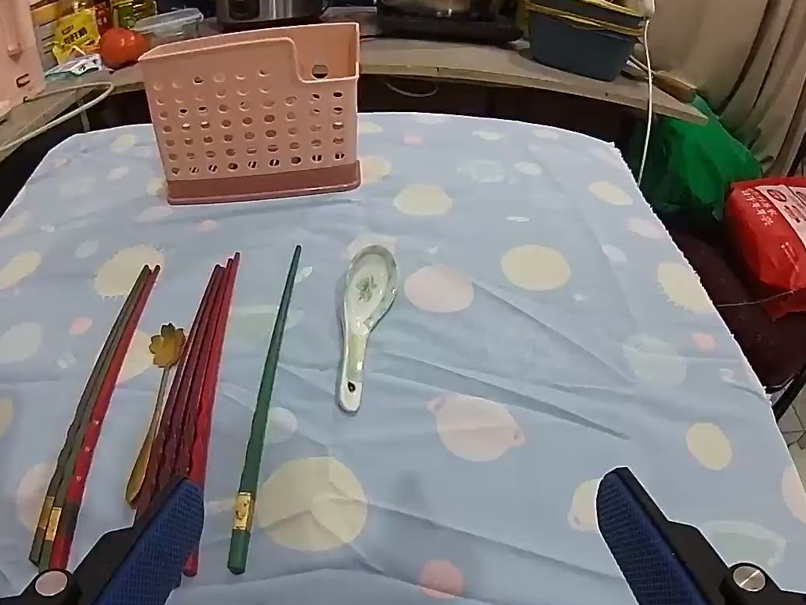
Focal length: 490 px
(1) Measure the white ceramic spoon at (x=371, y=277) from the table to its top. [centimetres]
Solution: 1.8 cm
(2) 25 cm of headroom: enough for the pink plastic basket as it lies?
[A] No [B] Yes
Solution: B
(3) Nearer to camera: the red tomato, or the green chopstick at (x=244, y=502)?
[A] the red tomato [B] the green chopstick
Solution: B
